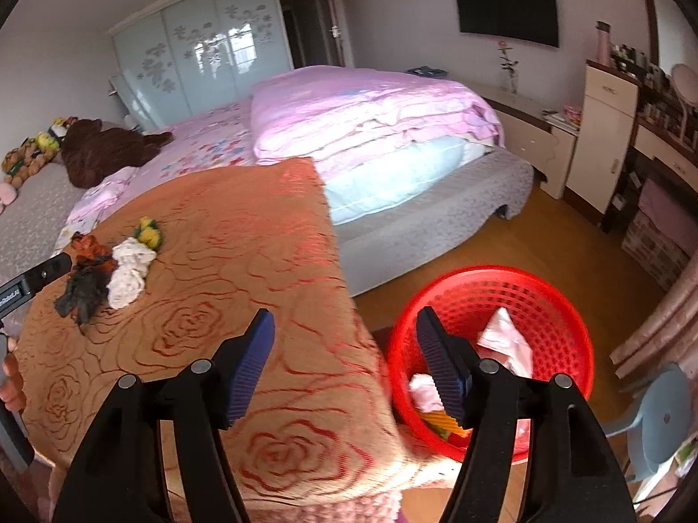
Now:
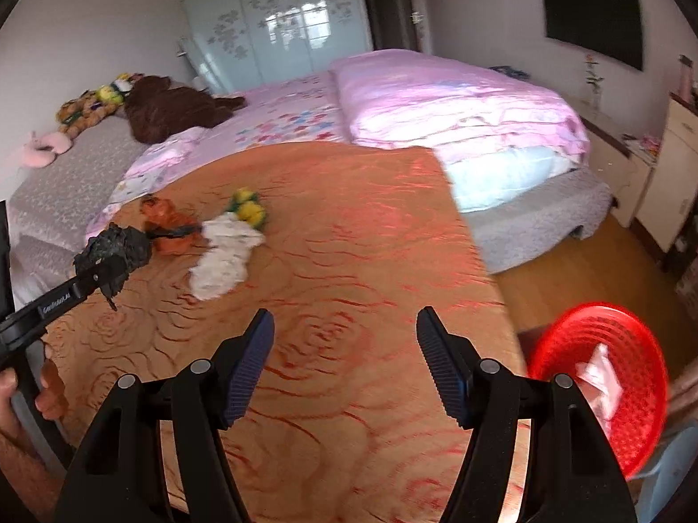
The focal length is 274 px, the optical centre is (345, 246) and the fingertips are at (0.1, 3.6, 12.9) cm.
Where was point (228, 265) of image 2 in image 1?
[129, 278]
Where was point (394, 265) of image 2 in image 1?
[250, 260]
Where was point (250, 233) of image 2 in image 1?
[145, 251]
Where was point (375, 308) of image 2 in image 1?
[230, 295]
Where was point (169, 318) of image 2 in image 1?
[96, 328]
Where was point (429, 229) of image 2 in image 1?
[284, 226]
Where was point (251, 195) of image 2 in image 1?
[151, 221]
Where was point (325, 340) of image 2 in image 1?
[192, 324]
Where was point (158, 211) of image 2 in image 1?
[84, 245]
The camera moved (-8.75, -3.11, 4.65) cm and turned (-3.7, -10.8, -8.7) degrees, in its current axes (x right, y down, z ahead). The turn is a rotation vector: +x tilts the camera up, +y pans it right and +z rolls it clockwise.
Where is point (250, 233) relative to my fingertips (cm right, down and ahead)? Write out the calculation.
Match in image 1: (145, 251)
Lens distortion: too large to triangulate
Estimated depth: about 24.6 cm
Right of the camera: about -8.9 cm
Down from the camera: about -1.3 cm
From the fingertips = (right, down, depth) - fingertips = (-8.9, -1.3, 24.6) - (0.1, 3.6, 12.9) = (-9.0, -4.9, 11.7) cm
Between the fingers? no
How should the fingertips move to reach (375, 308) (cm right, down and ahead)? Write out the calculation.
Match in image 1: (230, 295)
Lens distortion: too large to triangulate
Estimated depth: about 20.4 cm
Right of the camera = (x - centre x) * depth / focal length = (375 - 345) * 20.4 / 274 = 2.2 cm
Down from the camera = (y - centre y) * depth / focal length = (308 - 246) * 20.4 / 274 = 4.6 cm
From the fingertips = (right, down, depth) - fingertips = (2.2, 4.6, 20.4) - (0.1, 3.6, 12.9) = (2.1, 1.0, 7.5) cm
Between the fingers? no
